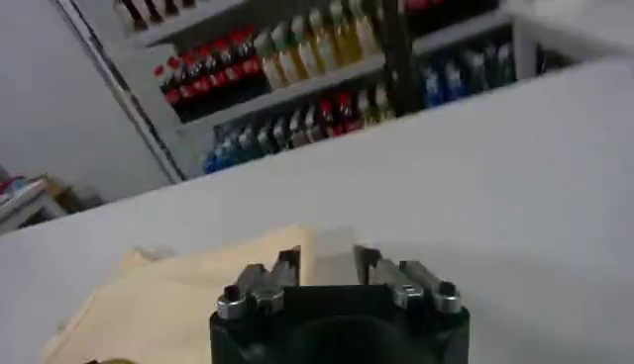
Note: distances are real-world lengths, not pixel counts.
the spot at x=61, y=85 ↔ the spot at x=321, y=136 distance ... 1.74 meters
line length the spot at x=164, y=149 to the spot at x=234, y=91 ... 0.37 meters
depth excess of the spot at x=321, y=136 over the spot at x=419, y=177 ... 0.96 meters
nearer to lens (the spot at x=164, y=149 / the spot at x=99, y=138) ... The spot at x=164, y=149
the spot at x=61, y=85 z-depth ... 1.96 meters
